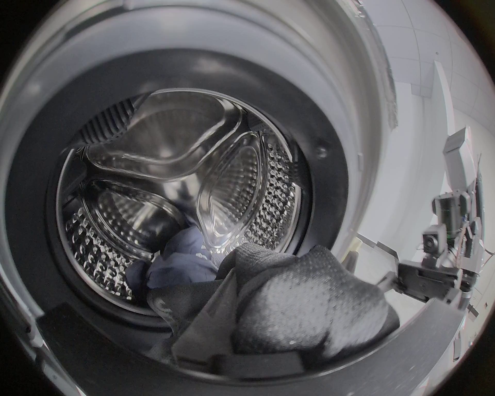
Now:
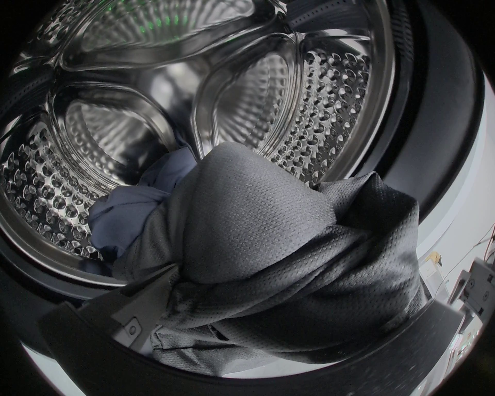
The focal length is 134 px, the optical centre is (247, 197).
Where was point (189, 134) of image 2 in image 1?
[195, 216]
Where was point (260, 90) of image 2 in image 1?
[238, 176]
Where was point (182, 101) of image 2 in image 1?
[189, 198]
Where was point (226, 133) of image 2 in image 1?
[219, 210]
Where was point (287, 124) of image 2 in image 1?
[261, 194]
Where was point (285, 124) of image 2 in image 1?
[259, 194]
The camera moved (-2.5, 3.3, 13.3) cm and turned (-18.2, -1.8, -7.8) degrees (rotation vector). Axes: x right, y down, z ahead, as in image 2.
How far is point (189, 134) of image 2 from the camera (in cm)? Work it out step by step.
In image 1: (195, 216)
Lens distortion: too large to triangulate
Depth ≈ 20.5 cm
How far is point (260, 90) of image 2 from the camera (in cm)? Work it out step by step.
In image 1: (238, 176)
Lens distortion: too large to triangulate
Depth ≈ 22.9 cm
